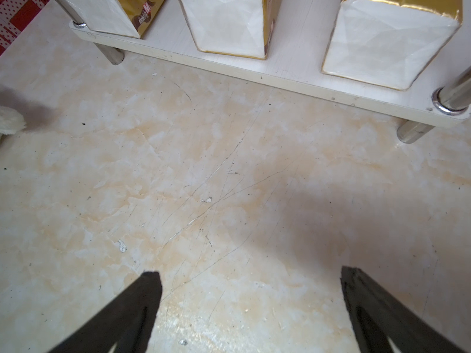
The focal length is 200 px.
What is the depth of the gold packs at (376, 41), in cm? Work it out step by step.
Real span ≈ 8.3 cm
Opposite edges: (333, 32), (434, 55)
Apparent span = sqrt((434 - 333)^2 + (55 - 32)^2) = 104 px
Depth = focal length * real span / apparent span = 200 * 8.3 / 104 = 16.0 cm
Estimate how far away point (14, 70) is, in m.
0.360
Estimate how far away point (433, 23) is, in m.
0.143
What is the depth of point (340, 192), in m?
0.242
